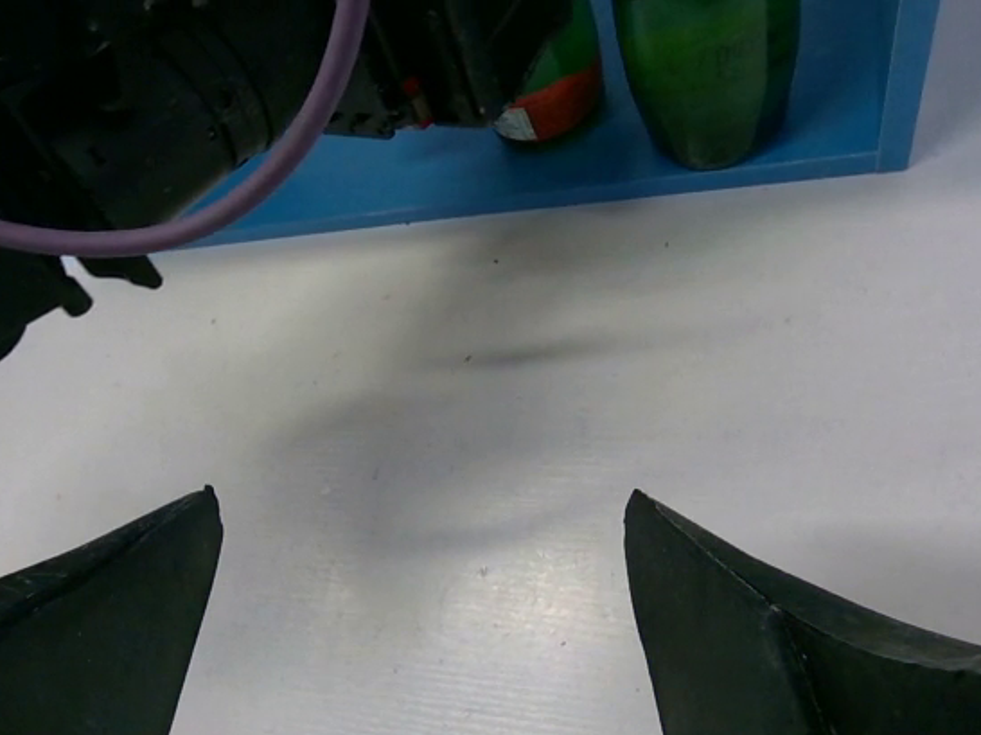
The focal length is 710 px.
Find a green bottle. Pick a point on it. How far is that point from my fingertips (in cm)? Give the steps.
Where the fingertips would meet: at (418, 513), depth ≈ 14.9 cm
Green bottle: at (710, 61), depth ≈ 27.0 cm
Forward = object depth - fingertip depth = 27.0 - 14.9 = 12.1 cm
Right of the fingertips ≈ 10.8 cm
Down from the fingertips ≈ -15.9 cm
Total distance = √(forward² + right² + down²) = √(12.1² + 10.8² + (-15.9)²) = 22.7 cm
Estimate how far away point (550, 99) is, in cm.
33.4
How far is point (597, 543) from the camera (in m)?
0.280
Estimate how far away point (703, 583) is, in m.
0.101
